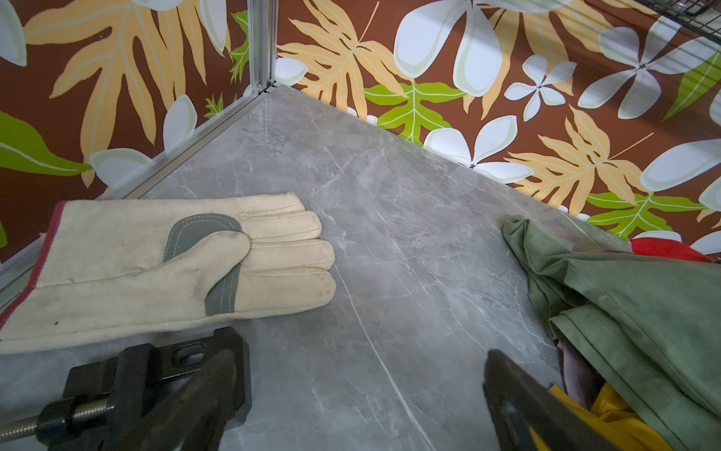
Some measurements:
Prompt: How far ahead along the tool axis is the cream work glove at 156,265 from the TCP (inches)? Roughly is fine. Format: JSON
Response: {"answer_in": 5}

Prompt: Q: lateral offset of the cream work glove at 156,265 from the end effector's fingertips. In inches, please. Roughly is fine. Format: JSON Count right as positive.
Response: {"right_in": -7}

